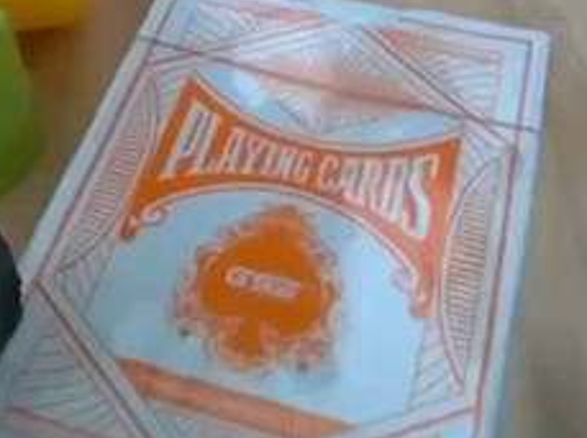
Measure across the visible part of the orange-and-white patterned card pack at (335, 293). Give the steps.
Physical size ~ 7.0 cm
Edge pixels: (37, 234), (512, 329)
Apparent size = sqrt((512 - 37)**2 + (329 - 234)**2) = 484 px
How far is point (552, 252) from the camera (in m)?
0.136
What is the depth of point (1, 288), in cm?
10.5
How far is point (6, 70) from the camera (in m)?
0.130
